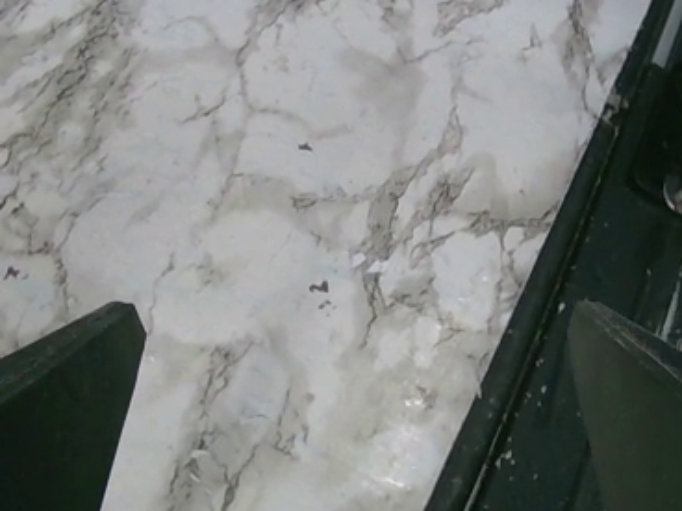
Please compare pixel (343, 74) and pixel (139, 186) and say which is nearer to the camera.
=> Pixel (139, 186)
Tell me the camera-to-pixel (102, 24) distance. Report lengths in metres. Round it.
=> About 0.39 m
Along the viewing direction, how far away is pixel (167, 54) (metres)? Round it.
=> About 0.39 m
